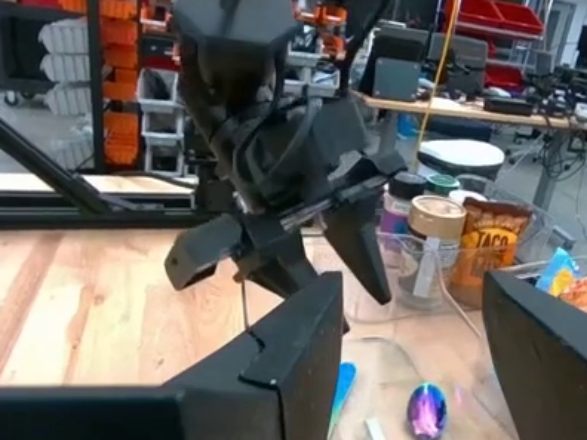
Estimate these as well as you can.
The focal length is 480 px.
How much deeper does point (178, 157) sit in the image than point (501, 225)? about 1.79m
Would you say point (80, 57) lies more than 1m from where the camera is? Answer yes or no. yes
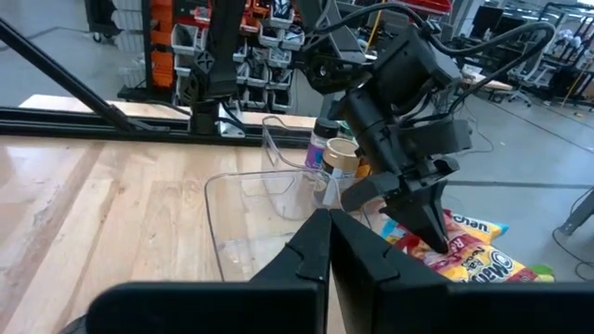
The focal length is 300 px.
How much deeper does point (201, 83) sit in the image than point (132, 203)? about 0.10m
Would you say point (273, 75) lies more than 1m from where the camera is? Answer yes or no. yes
